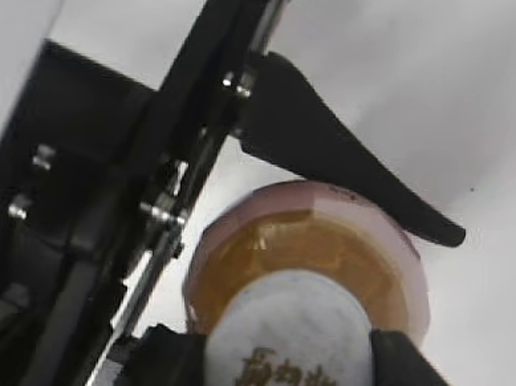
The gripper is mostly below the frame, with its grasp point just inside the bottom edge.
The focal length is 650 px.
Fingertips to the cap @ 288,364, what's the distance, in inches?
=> 0.6
